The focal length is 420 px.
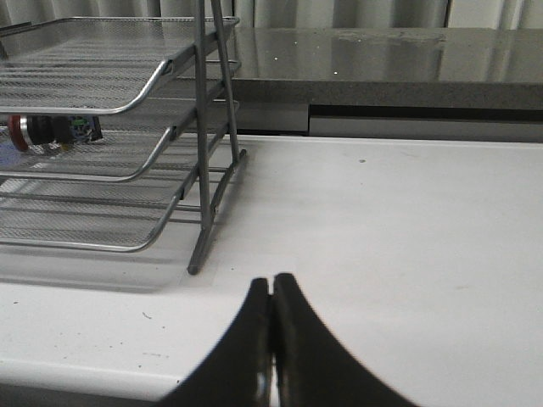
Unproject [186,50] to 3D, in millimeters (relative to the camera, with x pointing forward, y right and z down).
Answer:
(363, -71, -124)

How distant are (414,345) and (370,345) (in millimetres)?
33

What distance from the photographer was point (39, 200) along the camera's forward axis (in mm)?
506

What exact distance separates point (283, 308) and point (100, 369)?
0.876 feet

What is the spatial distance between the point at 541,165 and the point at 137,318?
1.842ft

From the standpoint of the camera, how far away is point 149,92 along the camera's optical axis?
1.053 feet

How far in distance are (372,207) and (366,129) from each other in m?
0.224

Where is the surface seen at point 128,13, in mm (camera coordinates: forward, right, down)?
(1251, -416, -536)

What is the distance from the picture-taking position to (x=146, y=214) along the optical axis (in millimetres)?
475

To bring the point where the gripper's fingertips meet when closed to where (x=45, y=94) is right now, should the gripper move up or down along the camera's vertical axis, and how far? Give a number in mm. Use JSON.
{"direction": "up", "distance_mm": 116}

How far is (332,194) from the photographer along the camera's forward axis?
526 millimetres

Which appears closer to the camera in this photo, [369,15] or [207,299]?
[207,299]

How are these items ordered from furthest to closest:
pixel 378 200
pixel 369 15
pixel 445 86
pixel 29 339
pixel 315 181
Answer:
1. pixel 369 15
2. pixel 445 86
3. pixel 315 181
4. pixel 378 200
5. pixel 29 339

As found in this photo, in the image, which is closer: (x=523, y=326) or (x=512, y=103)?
(x=523, y=326)

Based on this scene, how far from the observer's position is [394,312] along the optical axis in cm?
34.8

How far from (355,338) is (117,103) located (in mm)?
260

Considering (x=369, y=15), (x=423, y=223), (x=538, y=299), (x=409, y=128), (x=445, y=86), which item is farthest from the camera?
(x=369, y=15)

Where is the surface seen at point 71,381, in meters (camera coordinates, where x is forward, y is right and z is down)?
(0.301, -0.141, 0.135)

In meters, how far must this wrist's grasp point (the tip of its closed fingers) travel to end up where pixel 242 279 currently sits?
0.275

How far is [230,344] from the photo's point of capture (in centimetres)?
7.9

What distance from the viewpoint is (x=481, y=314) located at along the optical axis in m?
0.344

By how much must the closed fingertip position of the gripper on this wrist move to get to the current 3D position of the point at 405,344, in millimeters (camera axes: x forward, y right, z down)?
(202, 100, 82)

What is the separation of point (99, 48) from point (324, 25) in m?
0.794

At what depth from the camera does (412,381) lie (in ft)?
0.955

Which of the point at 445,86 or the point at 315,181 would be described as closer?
the point at 315,181

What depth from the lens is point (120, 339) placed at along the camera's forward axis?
1.073ft

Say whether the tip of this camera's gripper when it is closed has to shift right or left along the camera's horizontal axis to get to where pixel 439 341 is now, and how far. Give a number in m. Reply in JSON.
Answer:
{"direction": "right", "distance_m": 0.127}
